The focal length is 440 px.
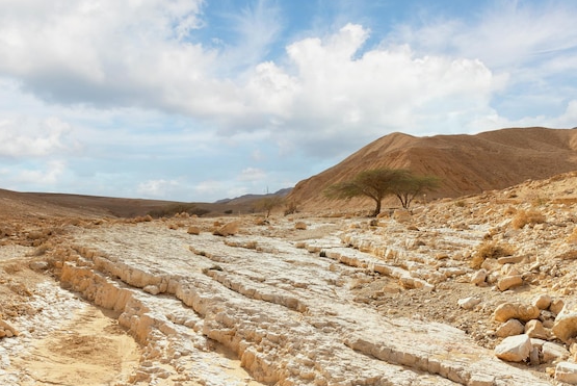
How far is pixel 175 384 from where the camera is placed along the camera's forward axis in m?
4.85

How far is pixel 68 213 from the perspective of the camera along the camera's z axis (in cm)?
3378

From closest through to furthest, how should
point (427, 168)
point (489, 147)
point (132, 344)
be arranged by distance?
point (132, 344)
point (427, 168)
point (489, 147)

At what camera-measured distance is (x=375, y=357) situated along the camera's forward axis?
530 centimetres

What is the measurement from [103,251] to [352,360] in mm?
6797

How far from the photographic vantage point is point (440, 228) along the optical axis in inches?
500

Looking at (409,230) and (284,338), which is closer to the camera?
(284,338)

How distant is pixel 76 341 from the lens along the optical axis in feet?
21.0

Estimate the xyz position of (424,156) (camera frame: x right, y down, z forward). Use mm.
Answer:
(14952, -3981, 48729)

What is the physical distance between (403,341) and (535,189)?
51.3 ft

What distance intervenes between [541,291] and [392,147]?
56794 millimetres

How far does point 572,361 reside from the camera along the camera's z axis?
15.6ft

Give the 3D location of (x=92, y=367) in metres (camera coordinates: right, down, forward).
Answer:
(-2.56, 2.28, 5.75)

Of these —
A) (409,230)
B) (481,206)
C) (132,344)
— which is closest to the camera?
(132,344)

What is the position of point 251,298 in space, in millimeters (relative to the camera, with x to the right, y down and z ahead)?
(-623, 1751, 7364)

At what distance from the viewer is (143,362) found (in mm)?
5459

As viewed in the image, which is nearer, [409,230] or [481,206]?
[409,230]

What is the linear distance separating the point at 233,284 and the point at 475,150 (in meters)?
55.0

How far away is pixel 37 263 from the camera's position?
943cm

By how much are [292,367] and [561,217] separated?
742 cm

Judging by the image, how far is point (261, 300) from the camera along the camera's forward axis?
7.25 m

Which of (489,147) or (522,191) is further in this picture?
(489,147)

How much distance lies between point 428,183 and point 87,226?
2261 cm
